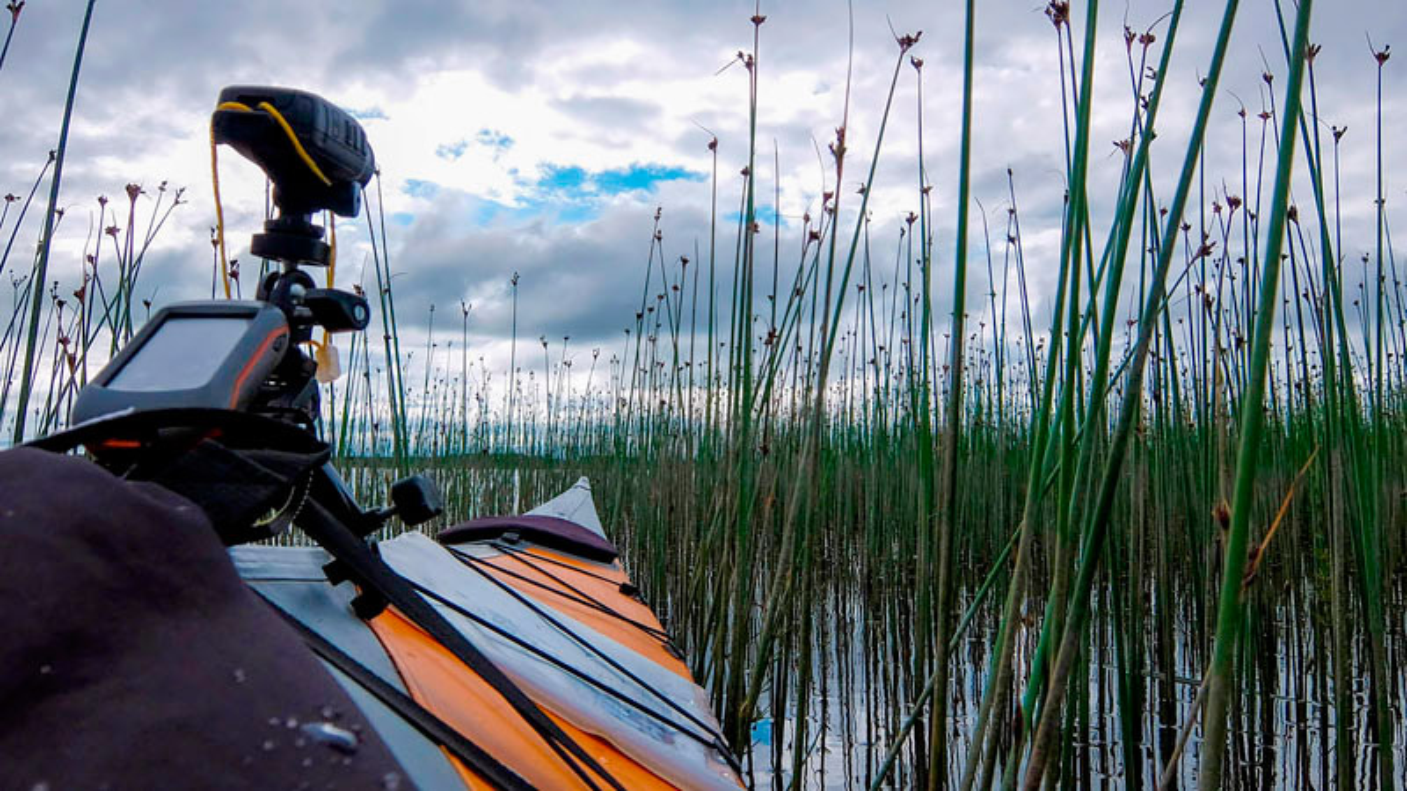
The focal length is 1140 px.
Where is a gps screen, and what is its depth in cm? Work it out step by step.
Location: (182, 354)
Endpoints: (109, 387), (248, 320)
Apparent size = √((248 − 109)² + (387 − 320)²) = 154 px
Actual size ≈ 6.2 cm
Depth = focal length × actual size / apparent size = 1140 × 6.2 / 154 = 45.9 cm
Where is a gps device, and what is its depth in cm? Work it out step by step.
Location: (190, 359)
Endpoints: (74, 403), (287, 327)
Apparent size = √((287 − 74)² + (403 − 327)²) = 226 px
Actual size ≈ 9.0 cm
Depth = focal length × actual size / apparent size = 1140 × 9.0 / 226 = 45.4 cm
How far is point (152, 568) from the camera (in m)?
0.340
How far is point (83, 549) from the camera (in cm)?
33.5
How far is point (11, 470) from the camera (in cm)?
35.0
